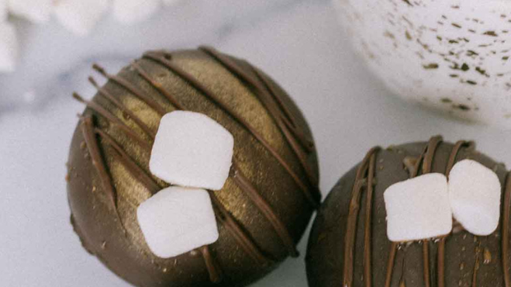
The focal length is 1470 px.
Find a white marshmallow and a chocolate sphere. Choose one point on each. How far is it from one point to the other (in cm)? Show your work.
White marshmallow: at (191, 150), depth ≈ 34.8 cm
Chocolate sphere: at (238, 205), depth ≈ 35.3 cm
Gap in the image plane ≈ 1.7 cm
Depth gap = 35.3 - 34.8 = 0.5 cm
Distance = √(gap in the image plane² + depth gap²) = √(1.7² + 0.5²) = 1.8 cm
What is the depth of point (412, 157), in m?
0.363
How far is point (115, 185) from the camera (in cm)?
35.2
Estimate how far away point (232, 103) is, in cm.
36.0
